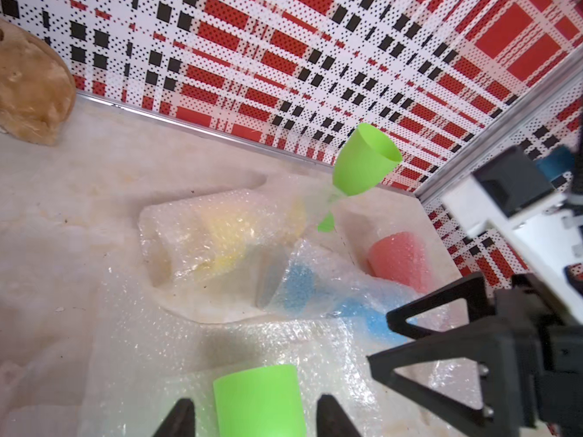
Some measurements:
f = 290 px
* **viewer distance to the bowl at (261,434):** 240 millimeters
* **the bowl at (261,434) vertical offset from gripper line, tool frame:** down 149 millimeters
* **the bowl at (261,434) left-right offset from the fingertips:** right 6 millimeters
